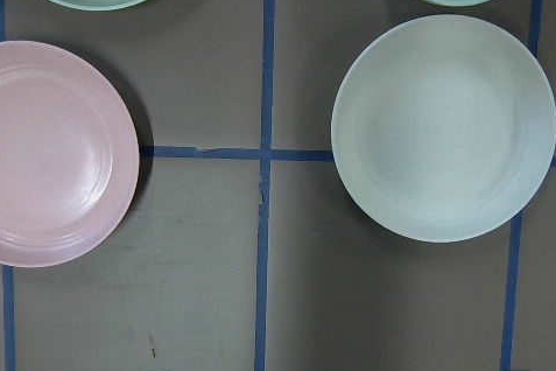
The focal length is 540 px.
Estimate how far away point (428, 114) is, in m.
0.498
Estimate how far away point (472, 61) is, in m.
0.488
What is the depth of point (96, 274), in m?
0.517
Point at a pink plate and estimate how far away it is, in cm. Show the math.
Position in the image: (26, 153)
Edge pixels: (27, 41), (27, 267)
Size in the image = 267 − 41 = 226 px
True size ≈ 20.2 cm
Depth = focal length × true size ÷ size in the image = 540 × 20.2 ÷ 226 = 48.3 cm
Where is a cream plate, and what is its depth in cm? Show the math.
Position in the image: (445, 128)
Edge pixels: (444, 15), (444, 242)
Size in the image = 242 − 15 = 227 px
True size ≈ 20.0 cm
Depth = focal length × true size ÷ size in the image = 540 × 20.0 ÷ 227 = 47.6 cm
